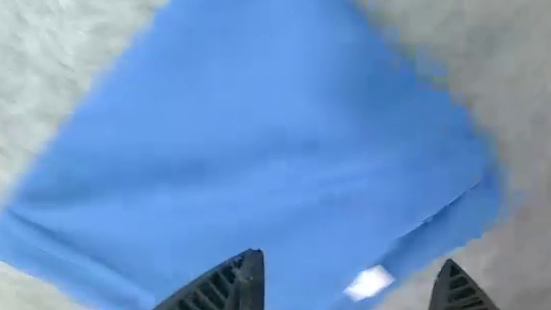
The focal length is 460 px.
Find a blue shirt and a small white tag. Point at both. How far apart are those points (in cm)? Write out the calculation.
Blue shirt: at (254, 149), depth: about 20.9 cm
Small white tag: at (369, 282), depth: about 22.0 cm
Difference across the image: about 8.3 cm
Depth difference = 22.0 - 20.9 = 1.1 cm
Straight-line distance = sqrt(difference across the image^2 + depth difference^2) = sqrt(8.3^2 + 1.1^2) = 8.4 cm
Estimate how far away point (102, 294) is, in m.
0.225
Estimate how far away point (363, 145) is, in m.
0.207
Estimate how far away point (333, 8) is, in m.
0.196
